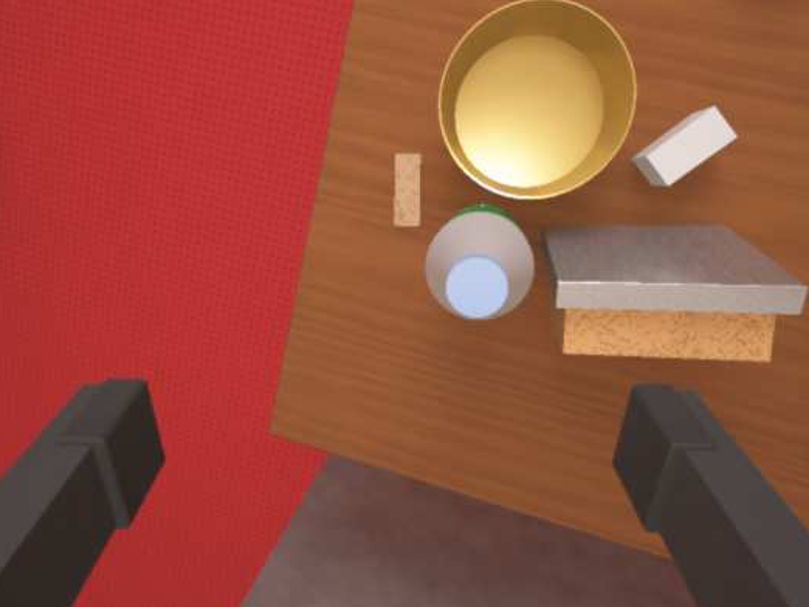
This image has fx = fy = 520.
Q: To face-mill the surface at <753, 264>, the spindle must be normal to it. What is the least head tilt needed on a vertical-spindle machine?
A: 77 deg
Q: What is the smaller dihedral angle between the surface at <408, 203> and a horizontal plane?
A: 0 deg
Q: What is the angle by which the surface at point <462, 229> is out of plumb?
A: 26 deg
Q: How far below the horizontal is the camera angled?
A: 74 deg
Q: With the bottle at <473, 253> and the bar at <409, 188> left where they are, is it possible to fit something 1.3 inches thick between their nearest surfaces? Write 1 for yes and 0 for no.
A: 0
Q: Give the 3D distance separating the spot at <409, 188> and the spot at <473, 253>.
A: 7.2 inches
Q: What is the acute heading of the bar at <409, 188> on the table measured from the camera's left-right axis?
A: 90 deg
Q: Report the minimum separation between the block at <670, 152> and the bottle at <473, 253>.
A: 4.1 inches
